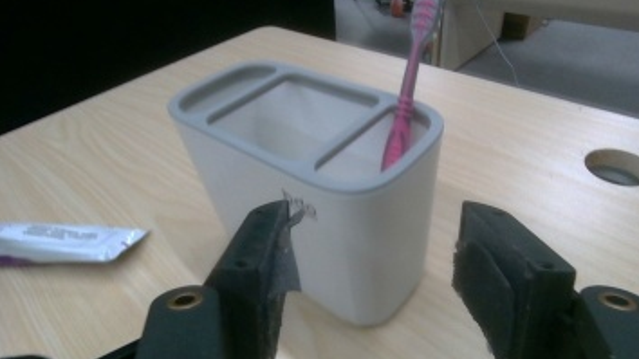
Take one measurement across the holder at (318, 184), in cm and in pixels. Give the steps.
Real span ≈ 14.3 cm
Edges: (190, 156), (429, 225)
Apparent span = √((429 − 190)² + (225 − 156)²) = 249 px
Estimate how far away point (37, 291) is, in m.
0.277
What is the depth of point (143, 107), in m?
0.467
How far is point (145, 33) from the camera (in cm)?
81.5
